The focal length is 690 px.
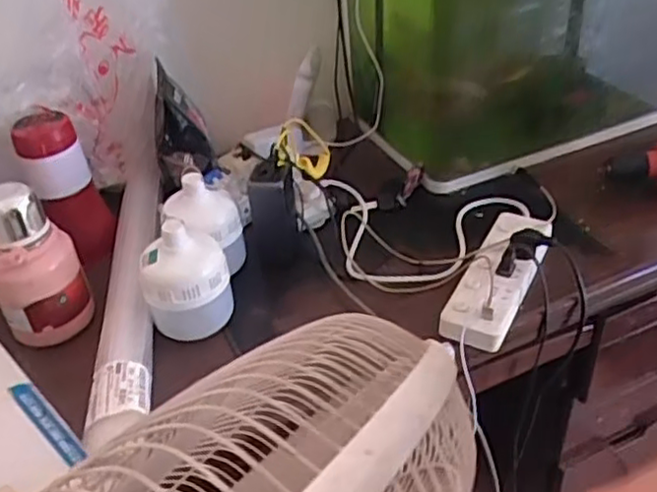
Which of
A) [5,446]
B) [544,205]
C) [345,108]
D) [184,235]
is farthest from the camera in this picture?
[345,108]

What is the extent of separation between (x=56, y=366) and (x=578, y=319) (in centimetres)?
64.8

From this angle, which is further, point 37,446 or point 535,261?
point 535,261

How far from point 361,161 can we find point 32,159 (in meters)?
0.518

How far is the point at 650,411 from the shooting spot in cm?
126.0

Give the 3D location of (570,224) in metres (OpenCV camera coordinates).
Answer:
(0.309, -0.027, 0.890)

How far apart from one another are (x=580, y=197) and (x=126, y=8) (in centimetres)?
70.3

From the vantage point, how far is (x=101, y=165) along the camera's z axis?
3.236ft

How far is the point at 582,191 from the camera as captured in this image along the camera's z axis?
3.348 ft

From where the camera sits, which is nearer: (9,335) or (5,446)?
(5,446)

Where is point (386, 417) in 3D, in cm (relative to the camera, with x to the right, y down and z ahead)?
(1.7, 4.9, 19.8)

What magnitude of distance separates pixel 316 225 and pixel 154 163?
25.3cm

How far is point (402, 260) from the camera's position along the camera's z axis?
89.1 centimetres

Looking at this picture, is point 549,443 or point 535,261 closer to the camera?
point 535,261

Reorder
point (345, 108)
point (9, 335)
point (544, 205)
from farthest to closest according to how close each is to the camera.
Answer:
point (345, 108) → point (544, 205) → point (9, 335)

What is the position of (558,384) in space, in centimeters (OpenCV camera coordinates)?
(33.7, 20.3, 102.0)

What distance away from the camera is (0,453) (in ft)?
0.928

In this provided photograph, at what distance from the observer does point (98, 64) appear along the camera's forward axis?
98.0 centimetres

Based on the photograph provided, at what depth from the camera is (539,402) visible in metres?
1.020

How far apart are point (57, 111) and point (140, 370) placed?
0.374m

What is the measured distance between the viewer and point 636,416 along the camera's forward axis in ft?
4.098

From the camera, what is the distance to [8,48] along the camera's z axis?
91.5cm

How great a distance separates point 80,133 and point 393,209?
44.9cm
